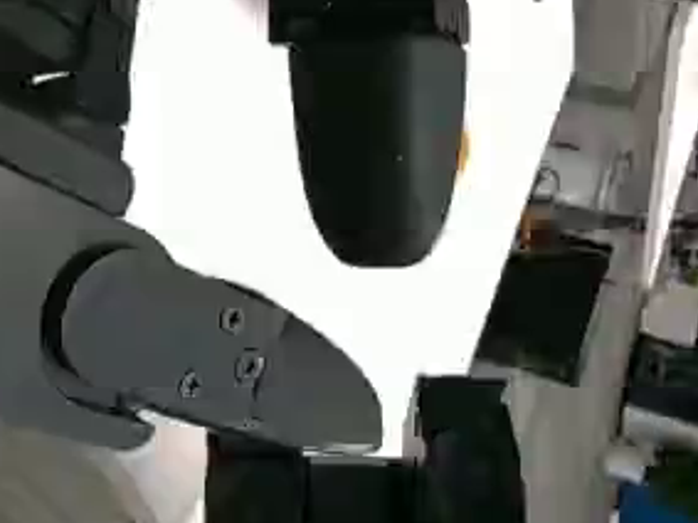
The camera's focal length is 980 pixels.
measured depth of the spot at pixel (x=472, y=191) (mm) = 659
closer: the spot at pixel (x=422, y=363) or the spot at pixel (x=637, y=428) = spot at pixel (x=422, y=363)
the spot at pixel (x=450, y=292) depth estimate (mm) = 662
